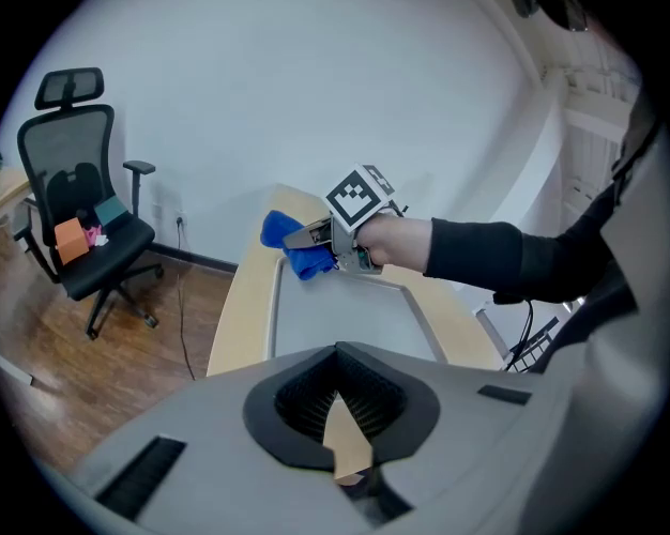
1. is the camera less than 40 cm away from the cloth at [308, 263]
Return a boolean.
true
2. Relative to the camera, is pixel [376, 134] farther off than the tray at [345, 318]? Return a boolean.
true
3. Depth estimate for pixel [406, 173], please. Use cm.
Pixel [406, 173] sits about 84.1 cm away.
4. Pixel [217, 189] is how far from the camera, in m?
It's about 0.725 m away.
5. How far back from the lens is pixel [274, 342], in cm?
Roughly 20.6 cm from the viewpoint.
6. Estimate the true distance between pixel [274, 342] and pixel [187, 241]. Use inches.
My estimate is 46.1 in.
